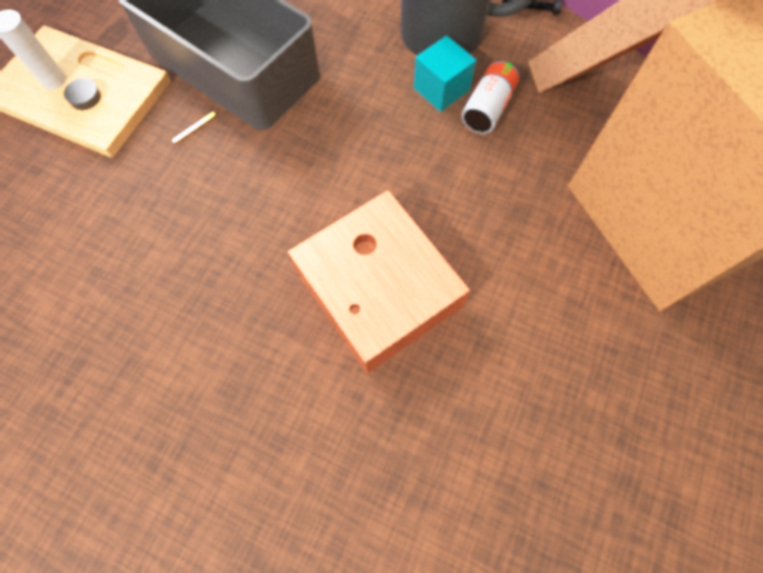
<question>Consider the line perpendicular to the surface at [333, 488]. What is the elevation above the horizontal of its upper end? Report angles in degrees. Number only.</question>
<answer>90</answer>
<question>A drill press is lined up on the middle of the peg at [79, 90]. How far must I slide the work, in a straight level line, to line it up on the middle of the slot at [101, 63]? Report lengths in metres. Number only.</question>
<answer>0.03</answer>
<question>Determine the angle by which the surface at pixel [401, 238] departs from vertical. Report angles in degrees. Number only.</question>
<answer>90</answer>
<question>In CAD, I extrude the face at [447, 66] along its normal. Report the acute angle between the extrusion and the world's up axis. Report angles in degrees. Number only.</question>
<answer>0</answer>
